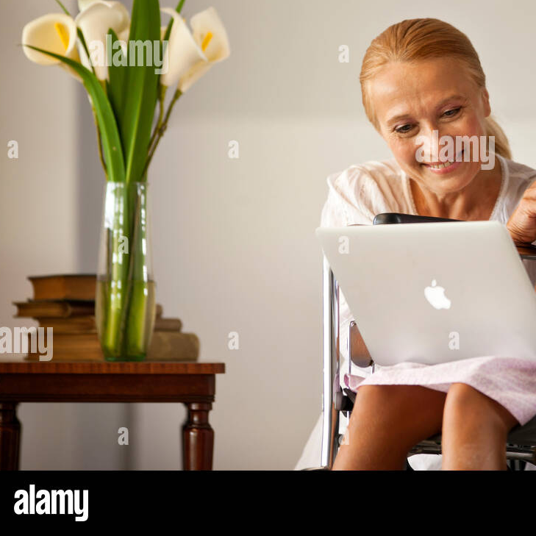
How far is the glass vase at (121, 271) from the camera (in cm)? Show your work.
Edges: (126, 183), (125, 361)
Real size ≈ 30.1 cm
Size in pixels = sqrt((126 - 125)^2 + (361 - 183)^2) = 178 px
Focal length ≈ 2560 px
Depth = focal length * real size / size in pixels = 2560 * 30.1 / 178 = 432.9 cm
